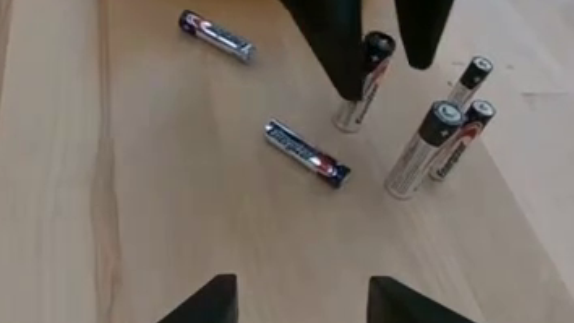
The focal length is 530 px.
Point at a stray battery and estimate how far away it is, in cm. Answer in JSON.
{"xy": [200, 28], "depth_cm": 27.3}
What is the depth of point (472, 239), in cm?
23.1
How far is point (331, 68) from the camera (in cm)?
22.2
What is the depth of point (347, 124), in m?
0.255
